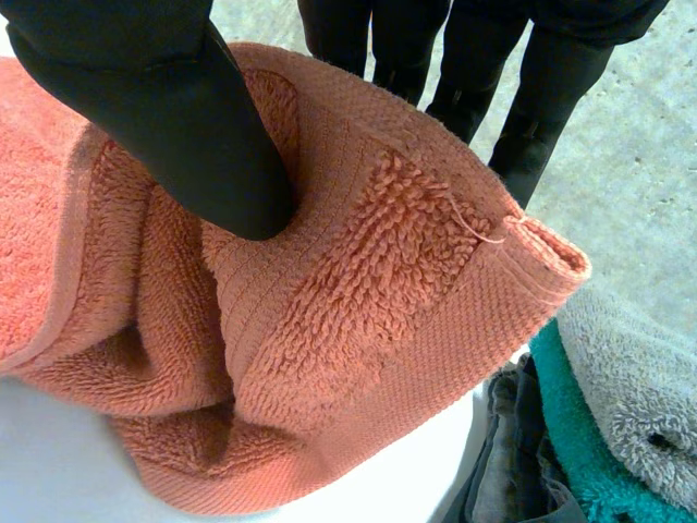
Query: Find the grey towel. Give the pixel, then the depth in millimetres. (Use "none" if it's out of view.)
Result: (636,372), 198 mm
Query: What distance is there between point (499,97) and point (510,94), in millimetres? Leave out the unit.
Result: 13
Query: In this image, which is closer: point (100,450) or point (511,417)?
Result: point (100,450)
